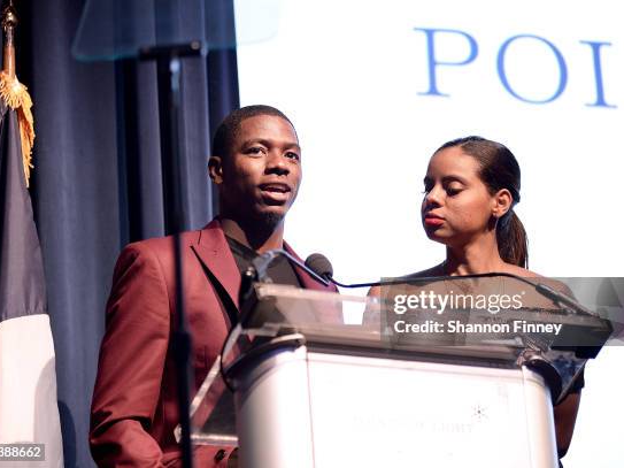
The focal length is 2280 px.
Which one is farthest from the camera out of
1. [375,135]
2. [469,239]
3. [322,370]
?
[375,135]

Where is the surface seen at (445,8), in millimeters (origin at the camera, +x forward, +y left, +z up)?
(7327, -429, 725)

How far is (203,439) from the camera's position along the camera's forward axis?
3.83m

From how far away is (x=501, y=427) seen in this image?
379 cm

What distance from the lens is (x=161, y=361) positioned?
5.12 meters

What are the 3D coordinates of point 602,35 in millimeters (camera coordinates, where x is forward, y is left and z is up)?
(7502, -958, 655)

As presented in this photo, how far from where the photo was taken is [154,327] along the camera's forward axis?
516 cm

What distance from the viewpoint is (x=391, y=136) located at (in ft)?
22.9

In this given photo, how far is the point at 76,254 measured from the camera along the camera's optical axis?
7166mm

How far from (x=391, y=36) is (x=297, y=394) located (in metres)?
3.75

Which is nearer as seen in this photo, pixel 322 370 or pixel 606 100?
pixel 322 370

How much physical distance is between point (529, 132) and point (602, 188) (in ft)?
0.95

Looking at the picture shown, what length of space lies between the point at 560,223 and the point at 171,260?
1879 millimetres

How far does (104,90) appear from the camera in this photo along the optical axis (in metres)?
7.50

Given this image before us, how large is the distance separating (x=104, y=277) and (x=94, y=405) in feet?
7.37

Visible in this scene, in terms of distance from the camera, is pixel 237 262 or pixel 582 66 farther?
pixel 582 66

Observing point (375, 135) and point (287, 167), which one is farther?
point (375, 135)

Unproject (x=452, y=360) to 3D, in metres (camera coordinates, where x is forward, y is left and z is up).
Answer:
(3.80, -0.23, -0.21)

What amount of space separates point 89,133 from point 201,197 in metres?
0.43

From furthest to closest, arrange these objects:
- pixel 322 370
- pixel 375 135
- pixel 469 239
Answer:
pixel 375 135, pixel 469 239, pixel 322 370

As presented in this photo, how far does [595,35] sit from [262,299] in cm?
409

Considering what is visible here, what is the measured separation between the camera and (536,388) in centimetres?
387

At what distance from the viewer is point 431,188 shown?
576 centimetres
